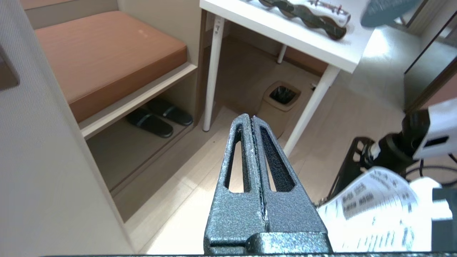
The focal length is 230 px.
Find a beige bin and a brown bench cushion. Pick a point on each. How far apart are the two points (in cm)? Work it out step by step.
Beige bin: pixel (281, 95), depth ≈ 126.5 cm
Brown bench cushion: pixel (110, 54), depth ≈ 83.6 cm
Gap across the image ≈ 73.0 cm
Depth gap = 126.5 − 83.6 = 42.9 cm
Distance = √(gap across the image² + depth gap²) = √(73.0² + 42.9²) = 84.7 cm
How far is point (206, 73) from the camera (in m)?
1.147
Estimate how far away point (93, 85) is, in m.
0.714
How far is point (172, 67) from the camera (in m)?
0.975
